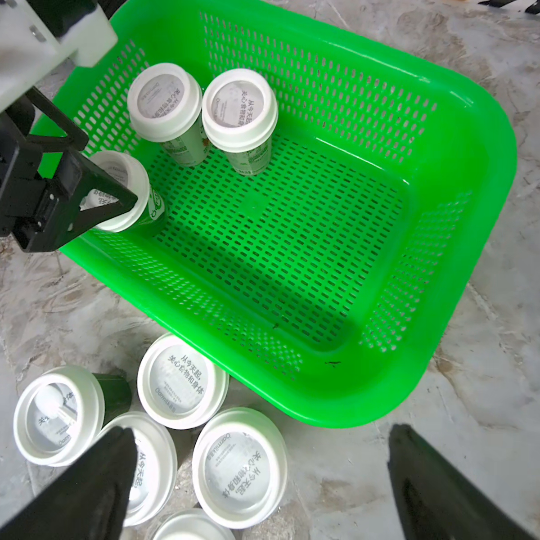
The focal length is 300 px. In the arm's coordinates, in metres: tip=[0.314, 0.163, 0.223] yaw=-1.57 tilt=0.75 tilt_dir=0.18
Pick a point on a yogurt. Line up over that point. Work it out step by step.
Yogurt: at (182, 380)
Spot straight below the gripper: (290, 398)
Error right in the image ≈ -0.089 m
Error up in the image ≈ 0.007 m
Image right, in the arm's axes = (cos(yaw), sin(yaw)) = (cos(-1.57), sin(-1.57)) = (0.001, -1.000)
Image up, in the arm's axes = (-sin(yaw), cos(yaw)) = (1.000, 0.001)
Move = error right × image right + error up × image up = -0.089 × (0.001, -1.000) + 0.007 × (1.000, 0.001) = (0.007, 0.089) m
New position = tip + move = (0.314, 0.163) + (0.007, 0.089) = (0.321, 0.252) m
Distance to move = √(0.007² + 0.089²) = 0.089 m
Lined up to begin with (within 0.02 m)? 0.089 ≥ 0.02, so no
